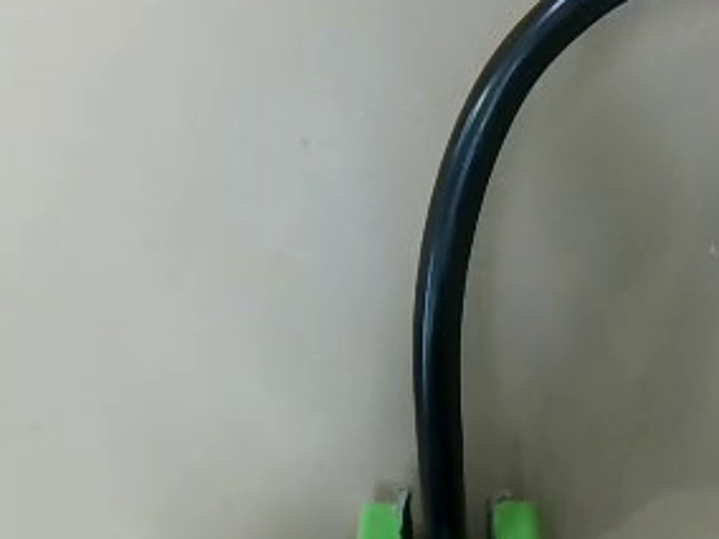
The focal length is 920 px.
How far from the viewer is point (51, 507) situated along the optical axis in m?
0.176

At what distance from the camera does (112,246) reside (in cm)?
16.5

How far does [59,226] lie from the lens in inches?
6.55

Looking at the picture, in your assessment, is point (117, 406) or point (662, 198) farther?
point (117, 406)

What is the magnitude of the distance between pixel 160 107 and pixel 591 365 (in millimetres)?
88

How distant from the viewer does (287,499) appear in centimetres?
16.5

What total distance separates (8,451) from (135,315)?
4.3 centimetres

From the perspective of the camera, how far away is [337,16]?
151 millimetres

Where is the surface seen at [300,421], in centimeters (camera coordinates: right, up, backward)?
(-1.1, -2.7, -16.3)

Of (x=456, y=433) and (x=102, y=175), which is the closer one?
(x=456, y=433)

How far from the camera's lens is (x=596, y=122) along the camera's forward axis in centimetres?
14.6

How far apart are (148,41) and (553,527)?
0.370 ft

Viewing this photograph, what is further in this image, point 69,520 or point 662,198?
point 69,520

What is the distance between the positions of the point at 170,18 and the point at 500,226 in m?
0.068

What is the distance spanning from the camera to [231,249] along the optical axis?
160 mm

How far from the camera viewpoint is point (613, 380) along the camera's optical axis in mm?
151

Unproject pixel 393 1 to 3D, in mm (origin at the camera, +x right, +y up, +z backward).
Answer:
(5, 45, -149)

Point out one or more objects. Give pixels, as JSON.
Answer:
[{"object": "cable", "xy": [436, 239]}]
